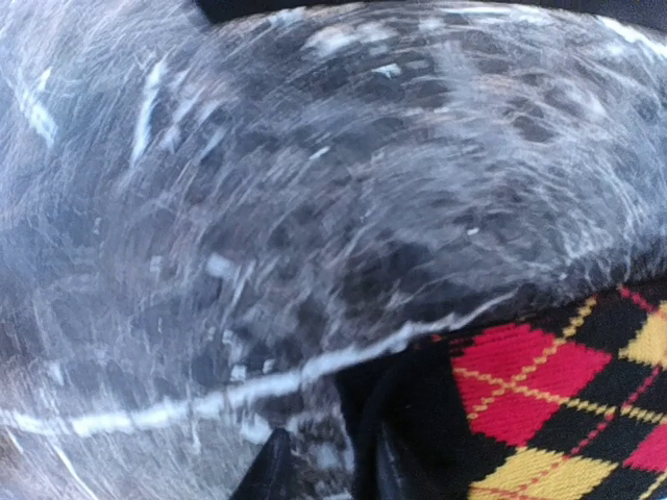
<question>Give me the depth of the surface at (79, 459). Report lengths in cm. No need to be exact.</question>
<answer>~11 cm</answer>
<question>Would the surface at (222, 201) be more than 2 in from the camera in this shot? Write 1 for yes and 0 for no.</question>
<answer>1</answer>
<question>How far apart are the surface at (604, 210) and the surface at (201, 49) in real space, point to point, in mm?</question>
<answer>~150 mm</answer>
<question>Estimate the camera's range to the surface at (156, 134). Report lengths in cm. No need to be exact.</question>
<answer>~11 cm</answer>
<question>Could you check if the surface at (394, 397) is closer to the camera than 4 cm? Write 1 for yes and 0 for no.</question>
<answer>0</answer>
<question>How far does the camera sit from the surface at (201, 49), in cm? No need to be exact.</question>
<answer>~11 cm</answer>
